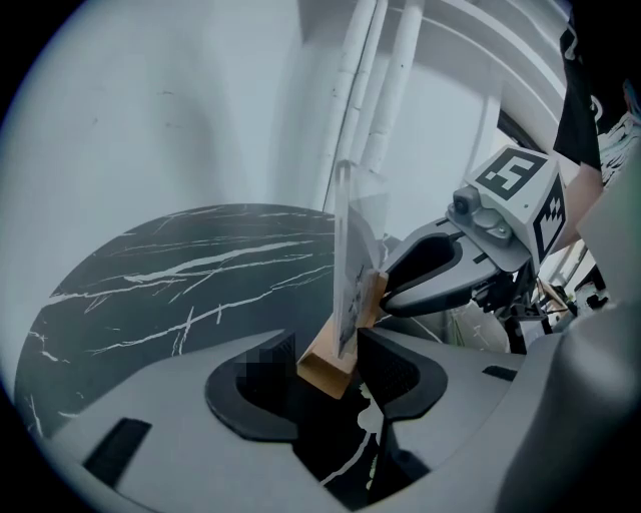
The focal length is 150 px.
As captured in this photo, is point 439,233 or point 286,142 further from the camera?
point 286,142

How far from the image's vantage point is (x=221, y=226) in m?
0.264

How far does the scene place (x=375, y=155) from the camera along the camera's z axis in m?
0.486

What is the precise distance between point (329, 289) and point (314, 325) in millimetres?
57

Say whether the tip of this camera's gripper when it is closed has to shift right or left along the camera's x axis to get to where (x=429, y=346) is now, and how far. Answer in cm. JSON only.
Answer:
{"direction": "right", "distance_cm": 5.1}

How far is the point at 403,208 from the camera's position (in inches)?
29.91

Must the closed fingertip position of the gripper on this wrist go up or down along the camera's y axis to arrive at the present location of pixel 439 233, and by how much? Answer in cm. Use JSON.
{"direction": "up", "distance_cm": 7.7}

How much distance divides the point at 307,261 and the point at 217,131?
0.473 m

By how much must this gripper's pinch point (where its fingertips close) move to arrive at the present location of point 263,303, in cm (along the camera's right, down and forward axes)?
(-7.2, -0.2, 4.6)

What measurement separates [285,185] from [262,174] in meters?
0.157

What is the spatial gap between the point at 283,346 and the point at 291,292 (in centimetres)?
9.0

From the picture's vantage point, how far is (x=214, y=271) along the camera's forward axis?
0.173 meters

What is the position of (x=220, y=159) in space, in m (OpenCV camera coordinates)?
(-0.317, -0.300, 0.372)

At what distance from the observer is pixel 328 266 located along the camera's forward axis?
234mm

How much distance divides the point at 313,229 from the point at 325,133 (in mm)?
424

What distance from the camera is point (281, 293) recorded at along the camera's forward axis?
0.566ft

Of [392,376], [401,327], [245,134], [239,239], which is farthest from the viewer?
[245,134]

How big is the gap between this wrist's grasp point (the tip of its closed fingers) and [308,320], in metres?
0.049

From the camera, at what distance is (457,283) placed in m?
0.096

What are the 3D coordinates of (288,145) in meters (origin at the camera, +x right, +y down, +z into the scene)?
(-0.167, -0.549, 0.645)

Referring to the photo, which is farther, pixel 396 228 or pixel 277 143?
pixel 396 228

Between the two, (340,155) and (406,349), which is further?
(340,155)

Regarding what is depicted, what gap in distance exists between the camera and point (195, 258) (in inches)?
7.16

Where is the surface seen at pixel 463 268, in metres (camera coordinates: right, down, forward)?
(0.117, 0.010, 0.099)

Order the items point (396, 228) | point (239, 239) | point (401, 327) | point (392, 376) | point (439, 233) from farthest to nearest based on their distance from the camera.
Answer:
point (396, 228) > point (239, 239) > point (401, 327) > point (439, 233) > point (392, 376)

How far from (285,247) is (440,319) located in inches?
10.47

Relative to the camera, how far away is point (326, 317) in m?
0.158
